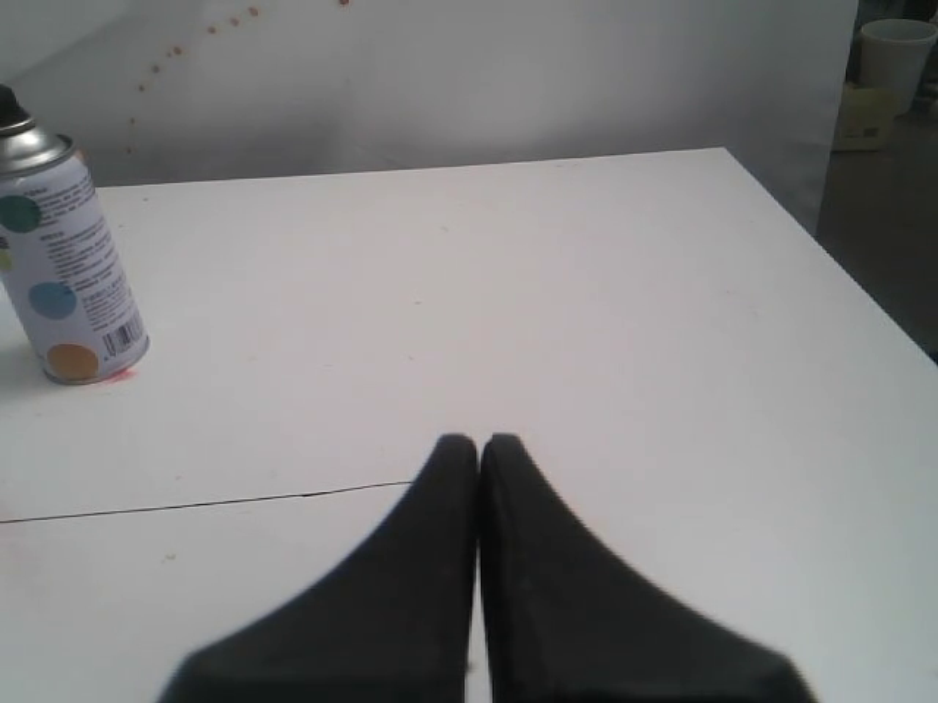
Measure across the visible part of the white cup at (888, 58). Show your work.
Physical size ≈ 22.2 cm
Endpoints: (863, 48), (921, 71)
Size in the image = sqrt((921 - 863)^2 + (71 - 48)^2) = 62 px
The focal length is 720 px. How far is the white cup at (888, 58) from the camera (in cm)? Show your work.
Distance from the camera = focal length * physical size / size in the image = 720 * 22.2 / 62 = 257.8 cm
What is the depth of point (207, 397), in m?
0.419
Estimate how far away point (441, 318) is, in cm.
47.8
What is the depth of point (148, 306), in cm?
50.1
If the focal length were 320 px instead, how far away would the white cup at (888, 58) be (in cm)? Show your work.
Distance from the camera = focal length * physical size / size in the image = 320 * 22.2 / 62 = 114.6 cm
